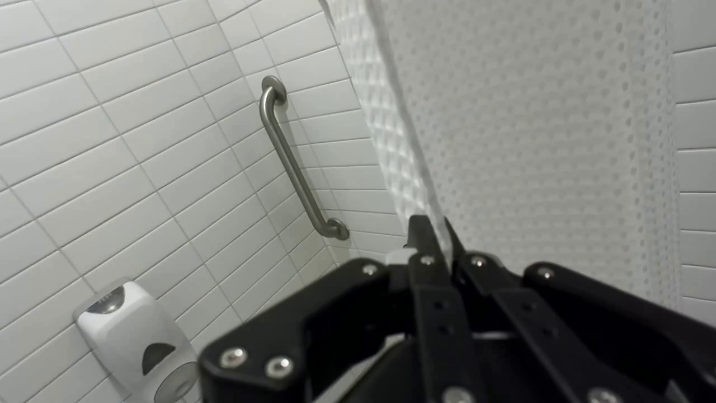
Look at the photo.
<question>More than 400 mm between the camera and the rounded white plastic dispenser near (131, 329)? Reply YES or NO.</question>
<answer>YES.</answer>
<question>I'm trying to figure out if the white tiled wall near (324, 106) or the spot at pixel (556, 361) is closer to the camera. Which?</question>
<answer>spot at pixel (556, 361)</answer>
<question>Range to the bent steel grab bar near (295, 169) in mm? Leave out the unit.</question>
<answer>1181</answer>
